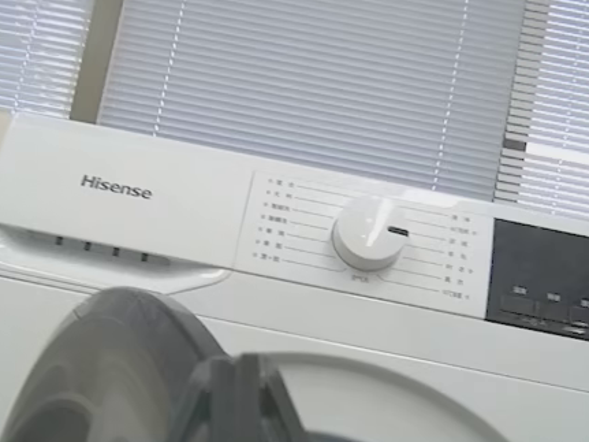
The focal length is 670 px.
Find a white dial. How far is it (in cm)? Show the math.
Pixel: (368, 236)
Opposite edges: (331, 234), (406, 234)
Apparent span = 406 - 331 = 75 px
Physical span ~ 5.3 cm
Depth = focal length * physical span / apparent span = 670 * 5.3 / 75 = 47.3 cm
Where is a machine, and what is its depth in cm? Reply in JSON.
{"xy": [495, 342], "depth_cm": 46.2}
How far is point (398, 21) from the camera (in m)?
1.227
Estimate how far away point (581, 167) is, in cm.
119.1
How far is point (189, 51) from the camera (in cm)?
122.4
